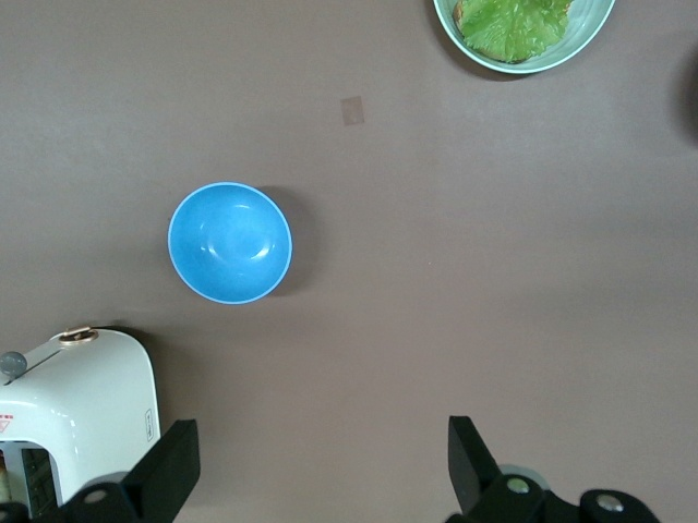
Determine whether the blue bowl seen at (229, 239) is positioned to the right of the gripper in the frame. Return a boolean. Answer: False
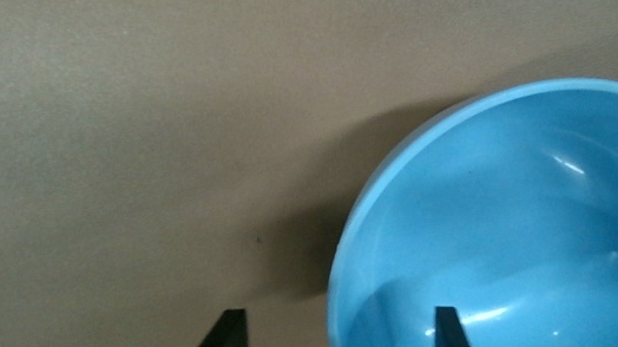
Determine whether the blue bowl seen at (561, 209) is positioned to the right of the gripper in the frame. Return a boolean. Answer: True
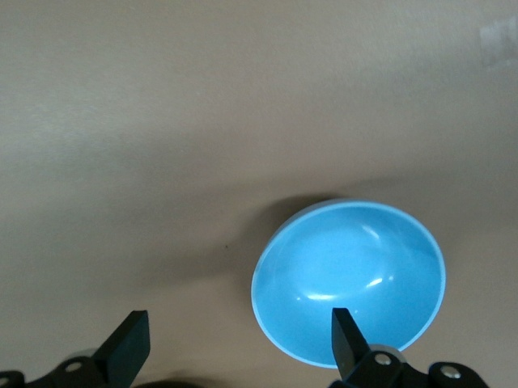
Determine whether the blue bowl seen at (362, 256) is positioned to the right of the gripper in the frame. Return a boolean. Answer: True
